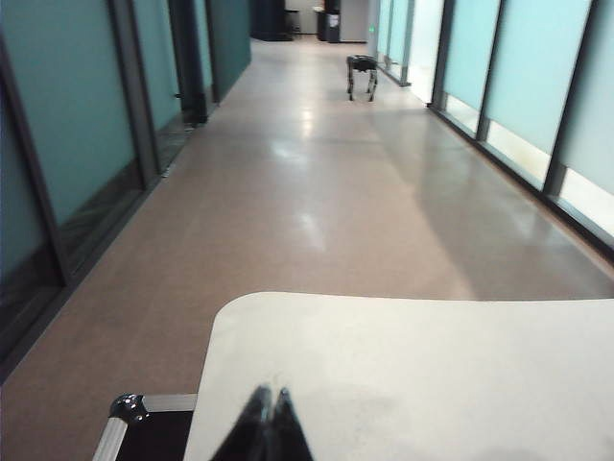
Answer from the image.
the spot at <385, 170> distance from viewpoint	253 cm
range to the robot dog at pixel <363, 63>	350 cm
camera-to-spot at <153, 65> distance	237 cm
